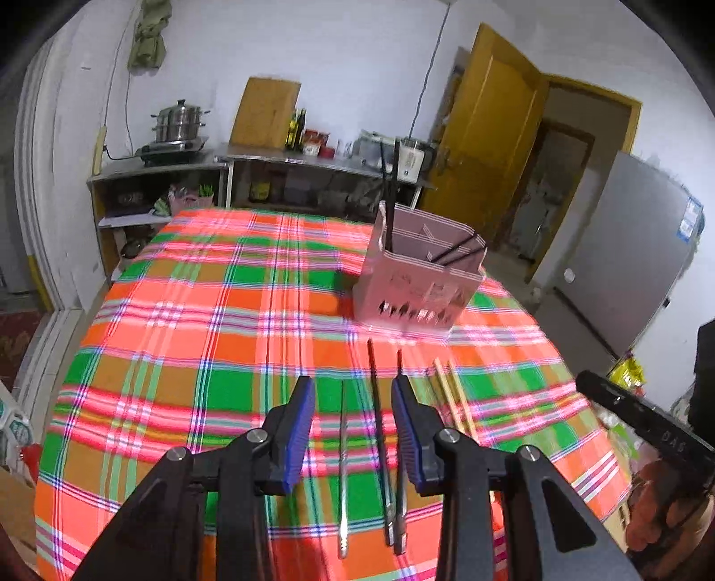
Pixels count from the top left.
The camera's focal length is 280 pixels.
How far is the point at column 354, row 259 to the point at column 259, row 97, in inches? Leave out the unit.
55.6
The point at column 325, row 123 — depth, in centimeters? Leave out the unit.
138.8
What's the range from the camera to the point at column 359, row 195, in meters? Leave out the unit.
1.660
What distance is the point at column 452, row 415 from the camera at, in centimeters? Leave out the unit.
27.9
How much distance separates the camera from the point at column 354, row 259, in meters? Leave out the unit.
0.468
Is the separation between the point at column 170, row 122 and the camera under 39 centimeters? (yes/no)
No.
